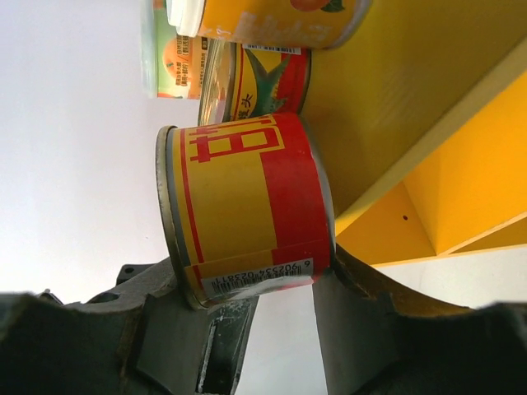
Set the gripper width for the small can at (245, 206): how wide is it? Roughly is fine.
I'd put it at 2 inches.
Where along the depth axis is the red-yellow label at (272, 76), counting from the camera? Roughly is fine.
I'd say 7 inches.
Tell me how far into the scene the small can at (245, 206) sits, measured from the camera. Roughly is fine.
Looks like 4 inches.
